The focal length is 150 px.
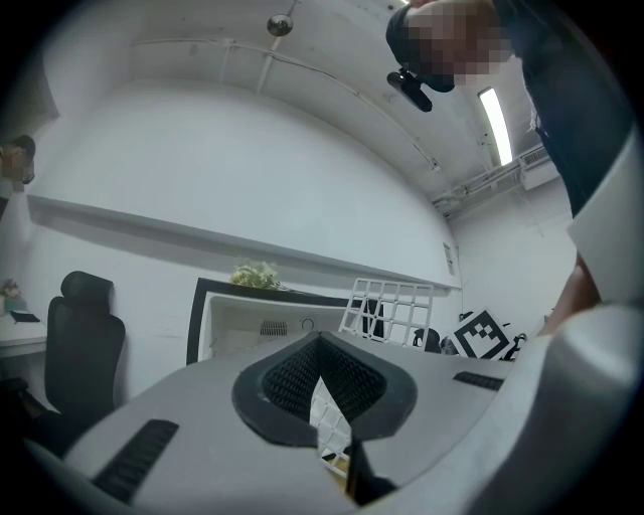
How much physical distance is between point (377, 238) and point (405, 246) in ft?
1.295

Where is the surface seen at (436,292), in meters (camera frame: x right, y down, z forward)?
(1.501, 0.456, 1.678)

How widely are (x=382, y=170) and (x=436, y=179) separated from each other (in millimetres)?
1120

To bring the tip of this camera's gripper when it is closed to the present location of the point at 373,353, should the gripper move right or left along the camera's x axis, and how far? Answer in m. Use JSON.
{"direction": "right", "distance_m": 0.022}

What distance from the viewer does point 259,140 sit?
0.866 metres

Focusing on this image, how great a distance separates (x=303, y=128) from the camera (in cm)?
113.8

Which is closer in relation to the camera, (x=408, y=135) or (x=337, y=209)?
(x=337, y=209)

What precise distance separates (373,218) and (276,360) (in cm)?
126.2

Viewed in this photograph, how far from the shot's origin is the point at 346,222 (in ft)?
3.322

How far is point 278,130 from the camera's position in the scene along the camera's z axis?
0.983m

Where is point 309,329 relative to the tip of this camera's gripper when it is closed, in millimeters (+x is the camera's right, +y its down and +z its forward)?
(-49, 202, 395)

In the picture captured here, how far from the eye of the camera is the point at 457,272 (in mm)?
2158

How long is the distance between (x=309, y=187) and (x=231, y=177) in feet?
1.568

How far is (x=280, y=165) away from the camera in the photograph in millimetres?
889

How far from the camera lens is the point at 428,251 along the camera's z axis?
1587 millimetres

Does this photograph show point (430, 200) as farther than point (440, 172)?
Yes

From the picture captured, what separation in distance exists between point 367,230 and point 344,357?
3.625 ft

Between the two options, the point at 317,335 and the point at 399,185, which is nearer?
the point at 317,335

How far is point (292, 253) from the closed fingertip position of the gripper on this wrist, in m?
0.732

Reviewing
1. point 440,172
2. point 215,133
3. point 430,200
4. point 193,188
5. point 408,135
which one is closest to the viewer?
point 193,188

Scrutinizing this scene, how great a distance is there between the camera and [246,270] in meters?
0.426

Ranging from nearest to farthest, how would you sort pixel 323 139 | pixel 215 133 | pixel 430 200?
1. pixel 215 133
2. pixel 323 139
3. pixel 430 200

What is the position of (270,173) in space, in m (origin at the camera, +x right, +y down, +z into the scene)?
(-0.310, -0.513, 0.834)

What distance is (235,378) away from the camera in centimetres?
5.2

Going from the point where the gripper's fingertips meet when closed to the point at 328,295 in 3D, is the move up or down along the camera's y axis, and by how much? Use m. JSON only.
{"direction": "down", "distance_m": 0.181}

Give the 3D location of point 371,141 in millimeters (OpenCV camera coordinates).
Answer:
(623, -1426, 1547)

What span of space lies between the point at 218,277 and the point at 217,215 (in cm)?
30.0
